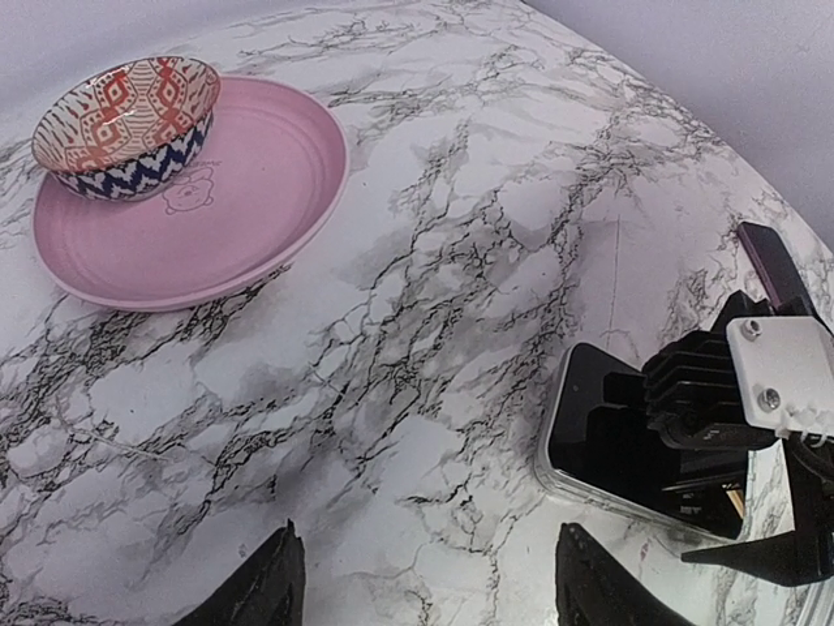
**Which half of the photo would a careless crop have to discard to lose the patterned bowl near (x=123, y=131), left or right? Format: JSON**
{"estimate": "left"}

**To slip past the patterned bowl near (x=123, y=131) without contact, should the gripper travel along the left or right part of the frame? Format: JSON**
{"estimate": "right"}

